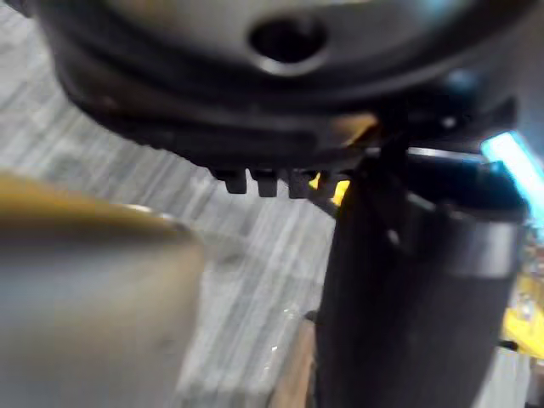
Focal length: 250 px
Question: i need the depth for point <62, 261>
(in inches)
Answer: about 5.8 in

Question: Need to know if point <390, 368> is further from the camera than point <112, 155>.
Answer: no

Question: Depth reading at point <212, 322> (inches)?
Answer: about 25.3 in

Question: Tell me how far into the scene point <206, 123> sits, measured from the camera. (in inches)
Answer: about 2.1 in

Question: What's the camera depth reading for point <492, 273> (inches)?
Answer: about 1.6 in

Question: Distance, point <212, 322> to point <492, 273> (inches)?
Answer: about 27.1 in

